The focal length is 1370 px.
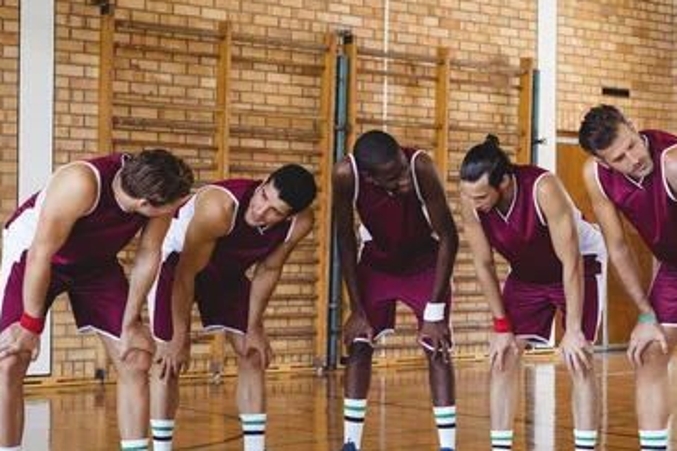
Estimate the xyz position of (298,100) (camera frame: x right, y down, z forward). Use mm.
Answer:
(-319, -1006, 11065)

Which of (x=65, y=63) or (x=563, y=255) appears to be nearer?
(x=563, y=255)

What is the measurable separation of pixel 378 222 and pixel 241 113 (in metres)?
5.42

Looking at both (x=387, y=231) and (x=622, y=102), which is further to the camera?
(x=622, y=102)

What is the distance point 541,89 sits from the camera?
12.6 meters

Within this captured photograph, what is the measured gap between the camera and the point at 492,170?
4.85m

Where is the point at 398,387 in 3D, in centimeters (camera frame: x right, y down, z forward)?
(43, 116, 982)

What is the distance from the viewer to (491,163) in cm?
485

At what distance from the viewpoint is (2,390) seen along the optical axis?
466 cm

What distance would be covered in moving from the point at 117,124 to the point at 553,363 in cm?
453

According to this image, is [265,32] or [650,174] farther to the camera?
[265,32]

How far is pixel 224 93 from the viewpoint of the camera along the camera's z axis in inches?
411

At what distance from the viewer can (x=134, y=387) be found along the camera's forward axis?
15.8ft

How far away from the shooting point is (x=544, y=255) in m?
5.12

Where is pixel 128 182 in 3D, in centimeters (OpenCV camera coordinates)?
(-68, -14, 449)

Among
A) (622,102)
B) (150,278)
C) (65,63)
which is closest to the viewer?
(150,278)

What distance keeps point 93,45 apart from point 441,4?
338cm

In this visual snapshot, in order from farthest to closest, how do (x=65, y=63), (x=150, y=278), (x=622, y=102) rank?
(x=622, y=102), (x=65, y=63), (x=150, y=278)

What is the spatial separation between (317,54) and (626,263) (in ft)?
21.5

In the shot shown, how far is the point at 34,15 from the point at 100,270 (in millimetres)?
5206

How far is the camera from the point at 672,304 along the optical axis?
16.3 feet

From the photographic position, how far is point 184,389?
9608mm

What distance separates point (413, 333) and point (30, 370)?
3498 millimetres
